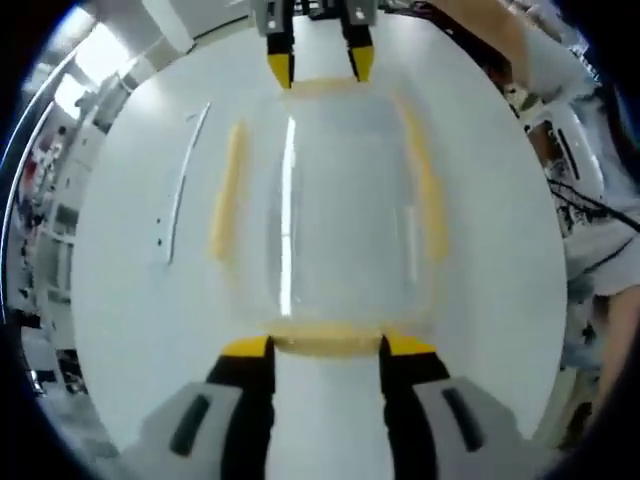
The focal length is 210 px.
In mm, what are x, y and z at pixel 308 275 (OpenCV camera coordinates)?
(-15, 33, 198)

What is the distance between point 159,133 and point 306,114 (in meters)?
0.329

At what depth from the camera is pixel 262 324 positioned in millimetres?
192

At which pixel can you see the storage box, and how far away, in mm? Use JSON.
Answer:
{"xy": [325, 215], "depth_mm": 209}

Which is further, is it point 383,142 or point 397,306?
point 383,142

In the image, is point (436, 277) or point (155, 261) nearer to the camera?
point (436, 277)

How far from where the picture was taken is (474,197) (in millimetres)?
194

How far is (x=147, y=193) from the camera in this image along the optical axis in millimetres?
258

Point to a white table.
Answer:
(130, 330)

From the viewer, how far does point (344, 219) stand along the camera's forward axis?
206 mm

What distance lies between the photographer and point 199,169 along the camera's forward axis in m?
0.248

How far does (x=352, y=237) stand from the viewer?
0.201m

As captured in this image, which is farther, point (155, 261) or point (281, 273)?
point (155, 261)

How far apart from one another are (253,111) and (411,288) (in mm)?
313

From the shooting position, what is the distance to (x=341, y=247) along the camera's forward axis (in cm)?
20.1

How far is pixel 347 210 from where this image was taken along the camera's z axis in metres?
0.208

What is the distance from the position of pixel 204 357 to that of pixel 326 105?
355 mm

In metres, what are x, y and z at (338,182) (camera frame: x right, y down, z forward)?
(0.015, -0.061, 0.216)

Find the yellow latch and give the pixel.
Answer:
[322, 343]
